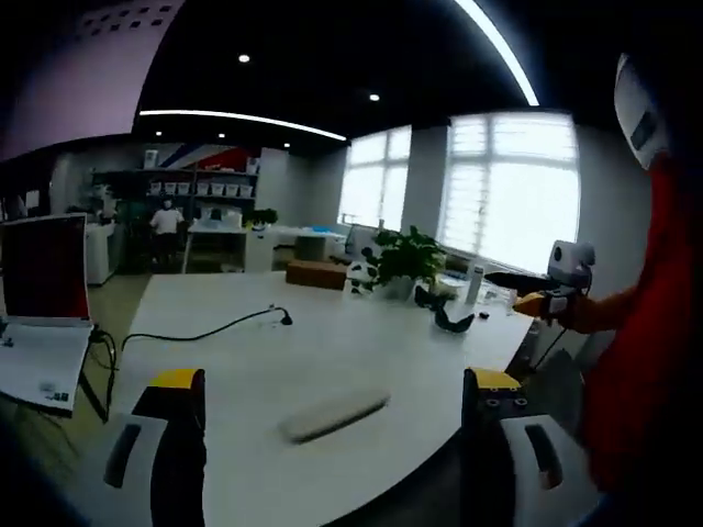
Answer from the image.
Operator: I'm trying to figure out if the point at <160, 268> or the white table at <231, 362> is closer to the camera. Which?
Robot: The white table at <231, 362>.
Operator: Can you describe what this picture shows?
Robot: A wide-angle view from between two gripper jaws shows a white table with a long pale object, a black cable and a leafy plant on it, in a room with bright windows, shelves and a person in the background.
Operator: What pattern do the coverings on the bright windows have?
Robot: Horizontal stripes
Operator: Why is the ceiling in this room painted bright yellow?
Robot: The ceiling isn't yellow; it is black or very dark.
